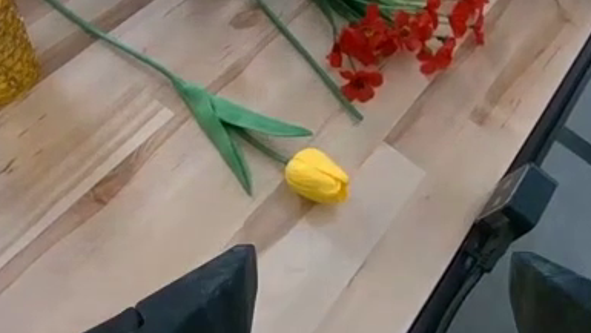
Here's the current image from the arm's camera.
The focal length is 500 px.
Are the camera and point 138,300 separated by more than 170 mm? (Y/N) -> Y
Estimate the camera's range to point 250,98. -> Depth: 39.7 cm.
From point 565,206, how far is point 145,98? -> It's about 134.4 cm.
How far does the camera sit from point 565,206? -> The camera is 137.1 cm from point 565,206.
